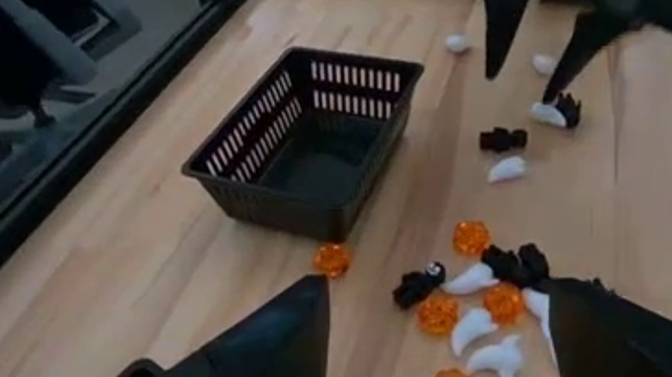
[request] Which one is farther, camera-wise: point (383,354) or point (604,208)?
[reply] point (604,208)
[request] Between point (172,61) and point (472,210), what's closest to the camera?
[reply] point (472,210)
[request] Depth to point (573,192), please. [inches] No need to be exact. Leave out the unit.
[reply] 16
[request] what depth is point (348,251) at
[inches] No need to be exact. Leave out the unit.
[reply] 15
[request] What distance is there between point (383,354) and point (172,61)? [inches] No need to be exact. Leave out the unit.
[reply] 15
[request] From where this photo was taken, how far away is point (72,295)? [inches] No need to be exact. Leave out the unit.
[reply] 15
